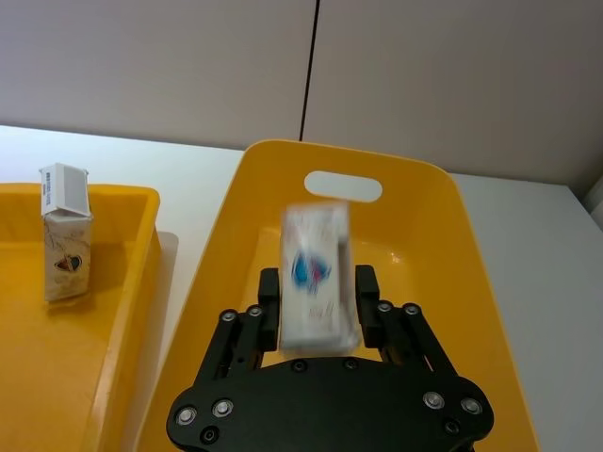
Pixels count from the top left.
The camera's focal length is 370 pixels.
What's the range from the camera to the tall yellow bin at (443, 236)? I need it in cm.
35.4 centimeters
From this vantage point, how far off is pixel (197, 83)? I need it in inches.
18.7 inches
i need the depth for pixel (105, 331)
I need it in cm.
32.6 centimeters
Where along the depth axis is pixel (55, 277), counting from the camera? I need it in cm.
31.1 centimeters
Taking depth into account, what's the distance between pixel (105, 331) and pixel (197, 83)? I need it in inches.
12.5 inches
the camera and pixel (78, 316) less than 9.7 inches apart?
No
